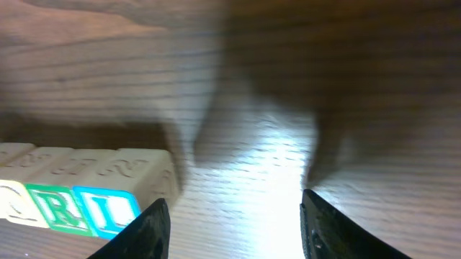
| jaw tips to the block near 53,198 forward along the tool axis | 6 mm |
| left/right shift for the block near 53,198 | left by 76 mm |
